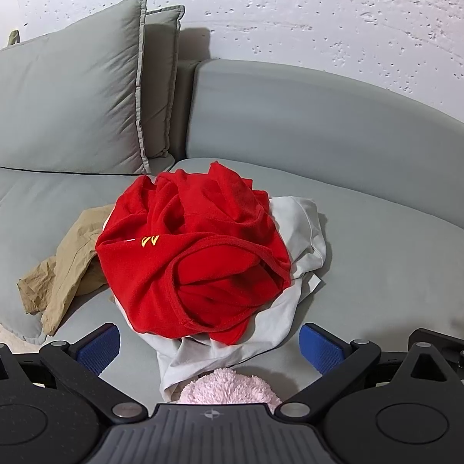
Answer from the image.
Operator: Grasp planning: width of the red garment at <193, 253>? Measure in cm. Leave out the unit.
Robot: 24
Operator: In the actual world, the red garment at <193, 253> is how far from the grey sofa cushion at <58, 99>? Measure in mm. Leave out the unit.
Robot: 683
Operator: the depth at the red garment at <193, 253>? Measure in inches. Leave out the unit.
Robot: 12
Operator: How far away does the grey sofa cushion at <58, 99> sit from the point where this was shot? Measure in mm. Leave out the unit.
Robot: 628
